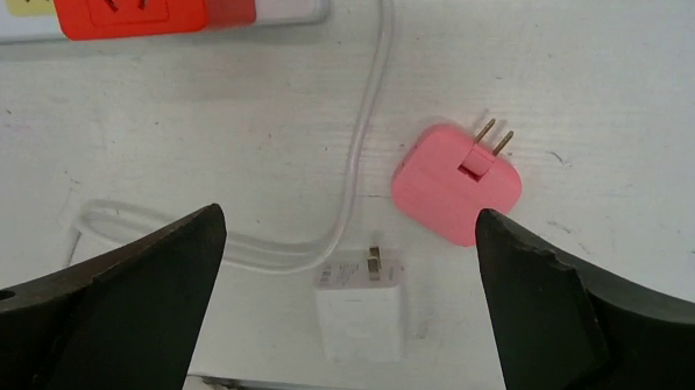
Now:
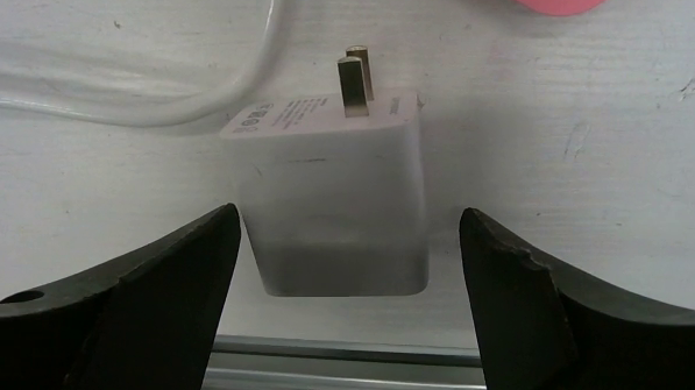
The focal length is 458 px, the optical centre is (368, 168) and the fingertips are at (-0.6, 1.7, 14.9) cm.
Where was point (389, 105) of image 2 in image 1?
[388, 272]
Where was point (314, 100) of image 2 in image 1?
[352, 265]
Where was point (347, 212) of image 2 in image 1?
[369, 323]
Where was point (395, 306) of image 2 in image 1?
[383, 368]
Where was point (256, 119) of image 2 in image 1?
[326, 277]
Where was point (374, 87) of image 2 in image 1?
[381, 263]
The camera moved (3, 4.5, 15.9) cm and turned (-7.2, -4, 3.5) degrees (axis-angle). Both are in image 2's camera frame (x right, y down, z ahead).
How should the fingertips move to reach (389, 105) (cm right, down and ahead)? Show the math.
In image 1: (388, 272)
Lens distortion: small
Without the rotation = (388, 272) rotated by (7.2, 4, -3.5) degrees = (424, 211)
Shift in y = 211 - 105 = 106 px
Pixels from centre = 211 - 168 = 43 px
Depth = (focal length × move down - pixels from centre × move ahead) / shift = (458 × 4.5 - 43 × 15.9) / 106 = (2061 - 683.7) / 106 = 1377.3 / 106 = 13.0 cm
Right of the camera = (x - centre x) × depth / focal length = (389 - 368) × 13.0 / 458 = 0.6 cm
Down from the camera = (y - centre y) × depth / focal length = (105 - 168) × 13.0 / 458 = -1.8 cm
From the fingertips = (right, down, depth) - fingertips = (0.6, -1.8, 13.0) - (-0.6, 1.7, 14.9) = (1.2, -3.5, -1.9) cm
Would the fingertips close on that exact spot? no
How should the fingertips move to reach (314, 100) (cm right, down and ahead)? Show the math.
In image 1: (352, 265)
Lens distortion: small
Without the rotation = (352, 265) rotated by (7.2, 4, -3.5) degrees = (388, 206)
Shift in y = 206 - 100 = 106 px
Pixels from centre = 206 - 168 = 38 px
Depth = (focal length × move down - pixels from centre × move ahead) / shift = (458 × 4.5 - 38 × 15.9) / 106 = (2061 - 604.2) / 106 = 1456.8 / 106 = 13.7 cm
Right of the camera = (x - centre x) × depth / focal length = (314 - 368) × 13.7 / 458 = -1.6 cm
Down from the camera = (y - centre y) × depth / focal length = (100 - 168) × 13.7 / 458 = -2.0 cm
From the fingertips = (right, down, depth) - fingertips = (-1.6, -2.0, 13.7) - (-0.6, 1.7, 14.9) = (-1.0, -3.7, -1.2) cm
Would the fingertips close on that exact spot? no
